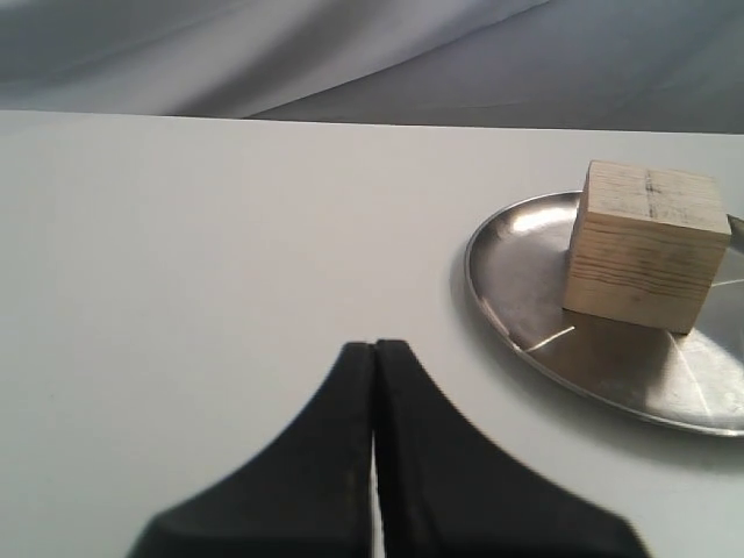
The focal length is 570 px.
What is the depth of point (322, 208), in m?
0.516
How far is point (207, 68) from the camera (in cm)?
109.3
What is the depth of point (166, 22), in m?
1.044
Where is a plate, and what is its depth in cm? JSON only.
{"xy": [670, 378], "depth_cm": 34.7}
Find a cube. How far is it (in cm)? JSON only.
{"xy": [652, 229], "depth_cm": 35.0}
